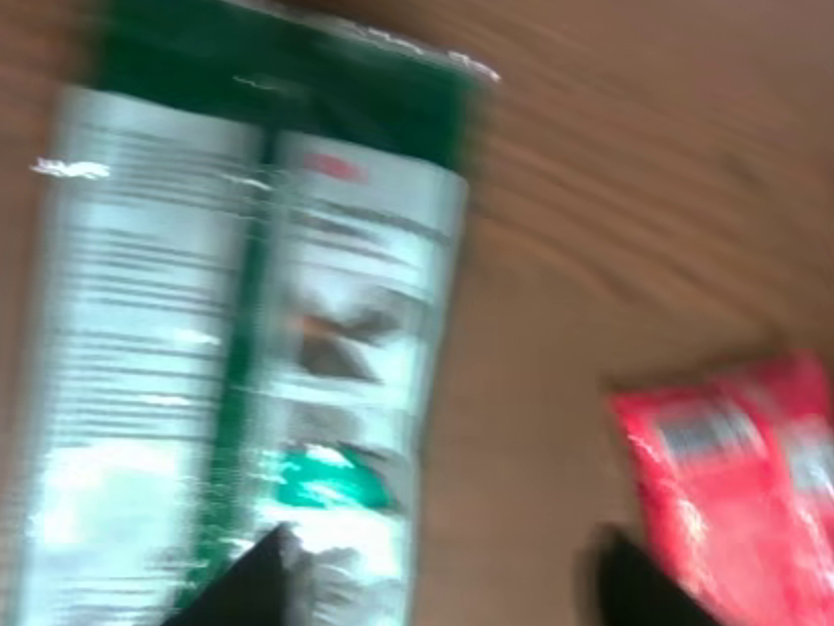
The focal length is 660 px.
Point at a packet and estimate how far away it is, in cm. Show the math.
Pixel: (256, 165)
Opposite edges: (36, 321), (430, 381)
Size in the image = √((430 − 36)² + (381 − 321)²) = 399 px
Actual size ≈ 13.9 cm
Depth = focal length × actual size ÷ size in the image = 660 × 13.9 ÷ 399 = 23.0 cm
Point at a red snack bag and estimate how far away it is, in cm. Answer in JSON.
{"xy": [731, 438], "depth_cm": 28.0}
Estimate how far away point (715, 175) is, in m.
0.32
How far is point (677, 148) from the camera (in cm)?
31.2
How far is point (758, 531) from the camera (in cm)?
28.4
